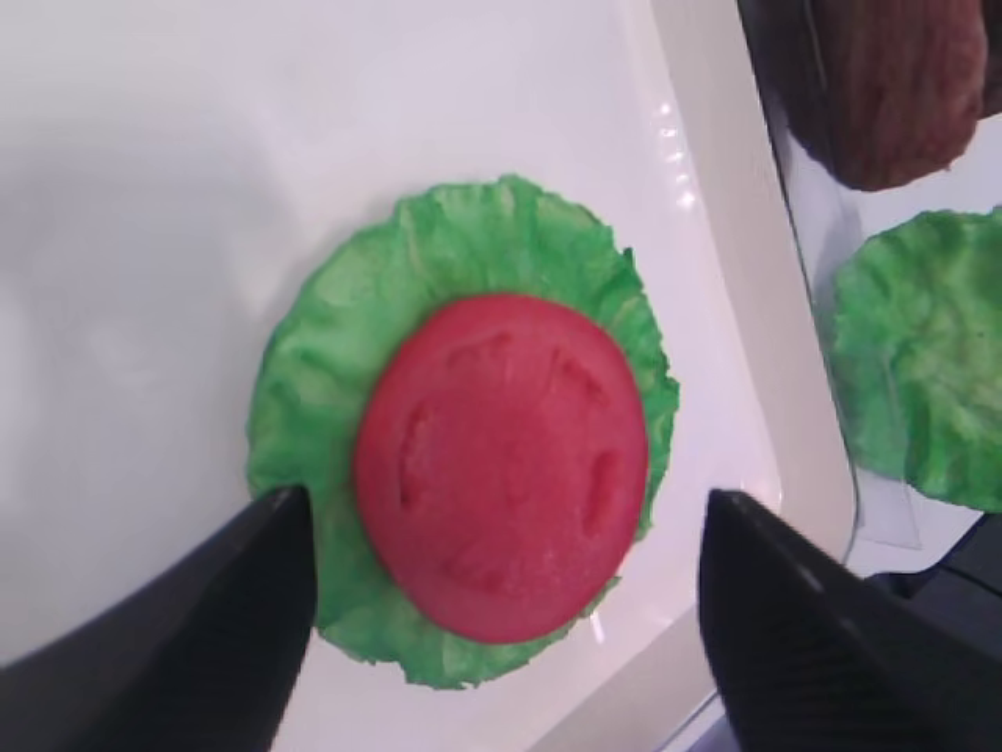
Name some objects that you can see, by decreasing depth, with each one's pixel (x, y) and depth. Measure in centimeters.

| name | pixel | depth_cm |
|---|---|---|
| white tray | [901, 530] | 28.5 |
| green lettuce leaf | [916, 347] | 28.2 |
| green lettuce leaf | [443, 245] | 17.8 |
| red tomato slice | [501, 455] | 16.9 |
| white tray | [173, 174] | 16.8 |

